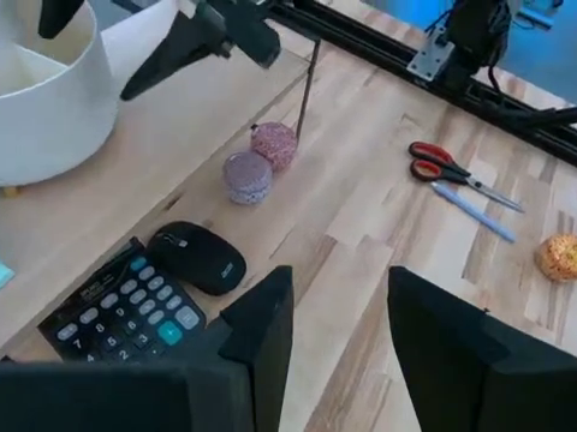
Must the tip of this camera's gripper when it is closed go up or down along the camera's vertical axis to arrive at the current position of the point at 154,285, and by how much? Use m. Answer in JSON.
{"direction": "down", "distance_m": 0.052}

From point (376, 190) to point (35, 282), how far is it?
0.426 meters

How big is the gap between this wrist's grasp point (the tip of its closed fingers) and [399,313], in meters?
0.021

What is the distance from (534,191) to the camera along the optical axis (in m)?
0.614

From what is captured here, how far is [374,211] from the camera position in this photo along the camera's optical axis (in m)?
0.537

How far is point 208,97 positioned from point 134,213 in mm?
148

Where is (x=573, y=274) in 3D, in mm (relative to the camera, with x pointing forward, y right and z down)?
(483, 370, 76)

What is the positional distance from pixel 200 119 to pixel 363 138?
0.322m

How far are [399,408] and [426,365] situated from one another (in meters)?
0.365

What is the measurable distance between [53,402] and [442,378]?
63 millimetres

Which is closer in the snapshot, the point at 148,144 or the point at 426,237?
the point at 148,144

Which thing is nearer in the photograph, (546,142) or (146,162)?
(146,162)

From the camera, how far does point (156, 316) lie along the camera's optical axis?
1.289 feet

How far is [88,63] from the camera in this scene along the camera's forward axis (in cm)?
26.9

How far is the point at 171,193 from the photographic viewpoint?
1.065 ft

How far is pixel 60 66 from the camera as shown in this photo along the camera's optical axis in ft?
0.877

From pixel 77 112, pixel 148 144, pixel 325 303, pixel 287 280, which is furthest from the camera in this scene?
pixel 325 303

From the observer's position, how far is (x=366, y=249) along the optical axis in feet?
1.638

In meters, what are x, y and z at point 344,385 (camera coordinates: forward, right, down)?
(0.397, 0.058, 0.176)

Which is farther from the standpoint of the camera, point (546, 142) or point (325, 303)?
point (546, 142)

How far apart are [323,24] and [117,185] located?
0.564 meters

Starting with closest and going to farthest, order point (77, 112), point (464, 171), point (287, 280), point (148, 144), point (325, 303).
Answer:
point (287, 280) → point (77, 112) → point (148, 144) → point (325, 303) → point (464, 171)

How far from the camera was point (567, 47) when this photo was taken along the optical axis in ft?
8.722

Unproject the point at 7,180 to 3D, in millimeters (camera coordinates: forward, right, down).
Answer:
(284, -200, -25)

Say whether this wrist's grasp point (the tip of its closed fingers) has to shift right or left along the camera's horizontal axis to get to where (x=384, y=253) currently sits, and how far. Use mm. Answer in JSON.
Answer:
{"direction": "right", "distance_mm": 109}

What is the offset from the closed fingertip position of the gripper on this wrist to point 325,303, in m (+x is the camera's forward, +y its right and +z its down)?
(0.340, 0.028, 0.081)

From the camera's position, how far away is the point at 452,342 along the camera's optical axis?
0.067 metres
